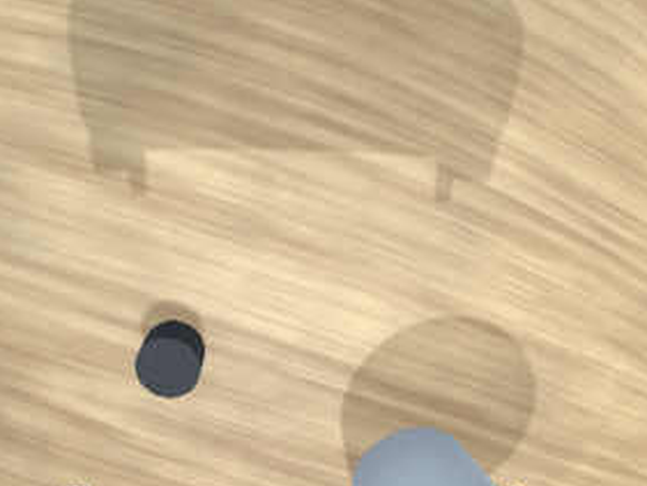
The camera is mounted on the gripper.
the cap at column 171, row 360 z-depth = 9 inches
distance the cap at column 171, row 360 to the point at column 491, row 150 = 6 inches
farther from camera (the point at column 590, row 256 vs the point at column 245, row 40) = The point at column 590, row 256
